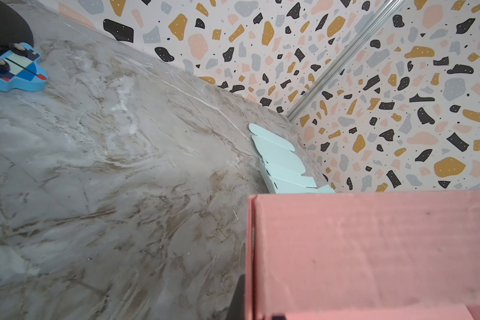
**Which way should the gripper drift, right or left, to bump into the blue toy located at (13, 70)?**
left

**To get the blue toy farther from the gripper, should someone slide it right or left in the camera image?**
left

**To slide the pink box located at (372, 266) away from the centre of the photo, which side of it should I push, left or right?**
left

